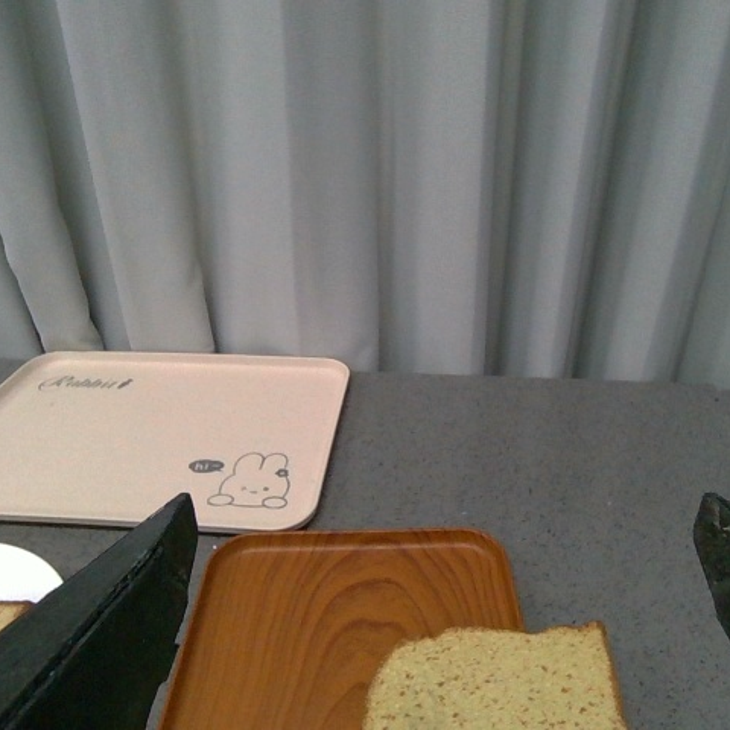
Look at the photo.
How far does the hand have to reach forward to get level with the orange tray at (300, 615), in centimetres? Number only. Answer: 19.8
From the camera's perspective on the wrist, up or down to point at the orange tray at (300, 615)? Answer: down
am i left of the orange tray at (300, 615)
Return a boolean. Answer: False
